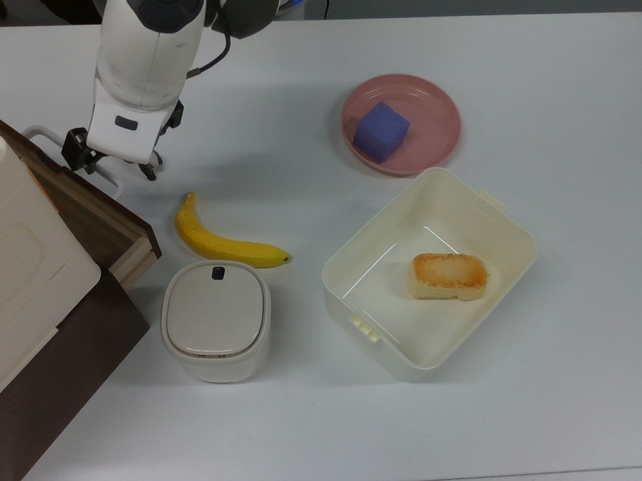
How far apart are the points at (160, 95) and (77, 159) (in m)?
0.173
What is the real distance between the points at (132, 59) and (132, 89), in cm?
5.3
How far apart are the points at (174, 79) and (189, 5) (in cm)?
8.1
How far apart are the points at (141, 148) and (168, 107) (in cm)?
5.2
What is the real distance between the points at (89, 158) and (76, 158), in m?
0.031
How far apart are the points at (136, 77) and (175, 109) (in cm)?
19.4
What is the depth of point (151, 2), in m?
0.485
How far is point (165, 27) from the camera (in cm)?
49.2
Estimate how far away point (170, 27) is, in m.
0.493
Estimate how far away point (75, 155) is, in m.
0.692
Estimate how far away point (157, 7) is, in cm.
48.6
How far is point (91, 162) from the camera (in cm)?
73.0
